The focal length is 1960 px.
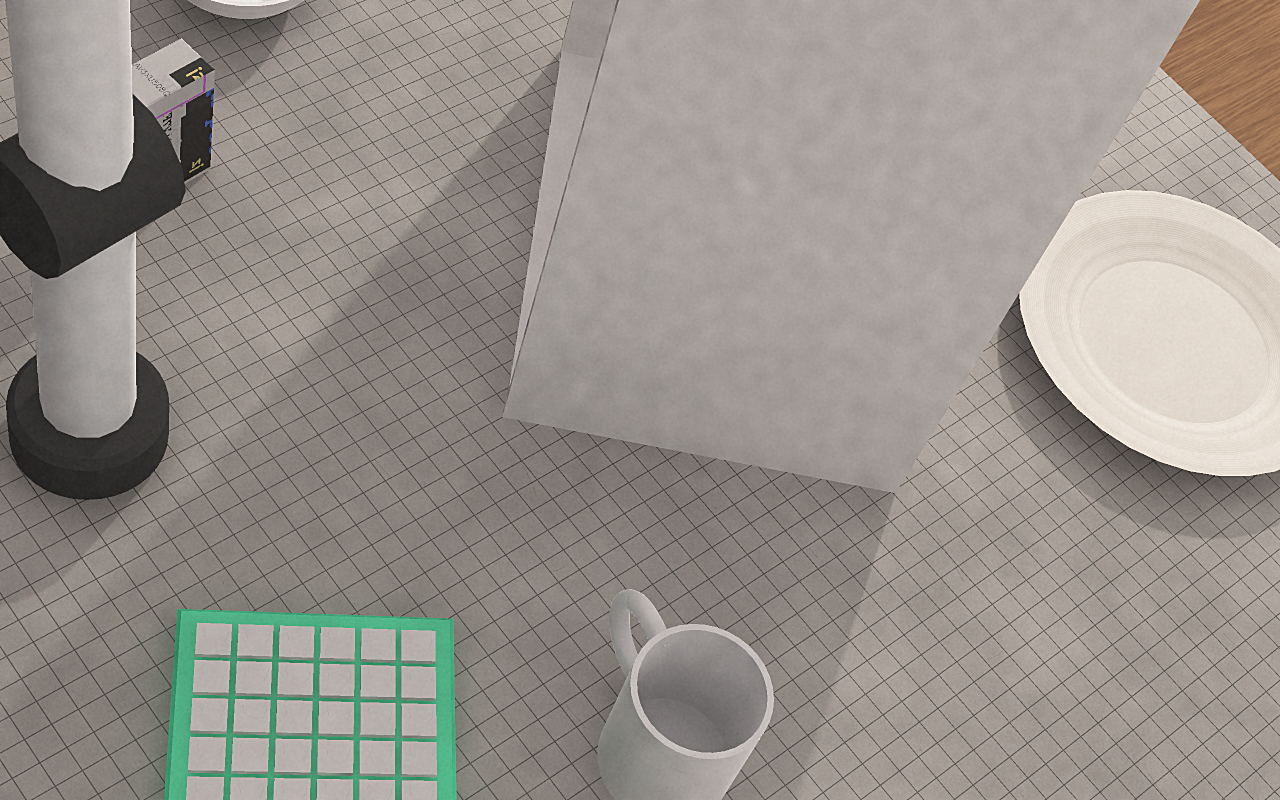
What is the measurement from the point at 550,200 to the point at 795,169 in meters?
0.281

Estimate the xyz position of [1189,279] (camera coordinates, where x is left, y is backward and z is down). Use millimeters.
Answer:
(-332, -1183, -73)

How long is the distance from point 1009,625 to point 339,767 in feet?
1.181

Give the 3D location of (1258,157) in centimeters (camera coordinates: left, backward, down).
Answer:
(-83.9, -265.7, -32.9)

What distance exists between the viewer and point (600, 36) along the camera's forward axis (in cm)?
115.9

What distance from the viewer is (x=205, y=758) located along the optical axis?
0.876 metres

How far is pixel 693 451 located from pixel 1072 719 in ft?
0.784

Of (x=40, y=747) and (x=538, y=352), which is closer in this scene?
(x=40, y=747)

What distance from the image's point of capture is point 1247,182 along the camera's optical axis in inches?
49.05

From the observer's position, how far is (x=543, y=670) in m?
0.954

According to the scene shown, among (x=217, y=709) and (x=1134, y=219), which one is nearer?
(x=217, y=709)

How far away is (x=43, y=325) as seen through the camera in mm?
867

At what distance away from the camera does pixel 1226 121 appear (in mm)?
2683

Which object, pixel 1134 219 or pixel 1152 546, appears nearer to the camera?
pixel 1152 546

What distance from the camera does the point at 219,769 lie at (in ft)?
2.869

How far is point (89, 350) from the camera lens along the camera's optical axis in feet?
2.865

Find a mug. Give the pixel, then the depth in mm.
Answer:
[684, 704], 955 mm

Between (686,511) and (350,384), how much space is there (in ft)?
0.614
